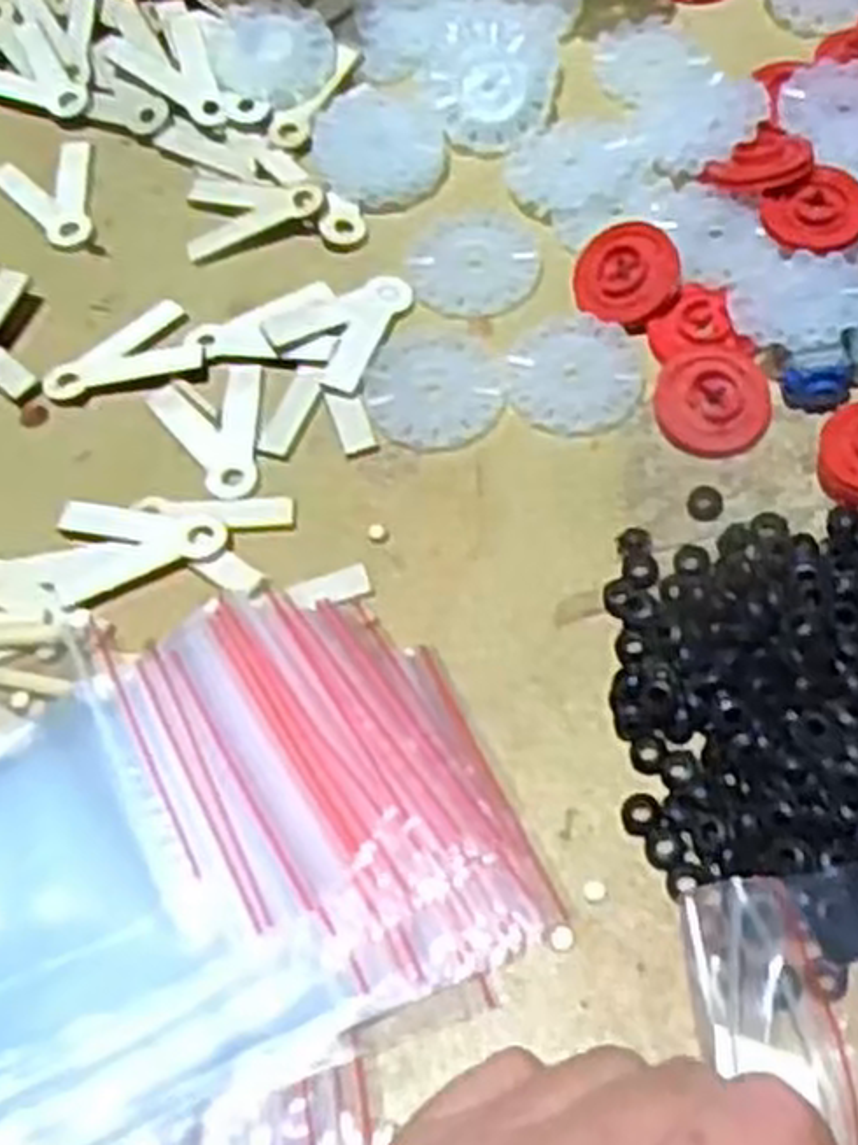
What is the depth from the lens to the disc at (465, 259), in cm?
40.8
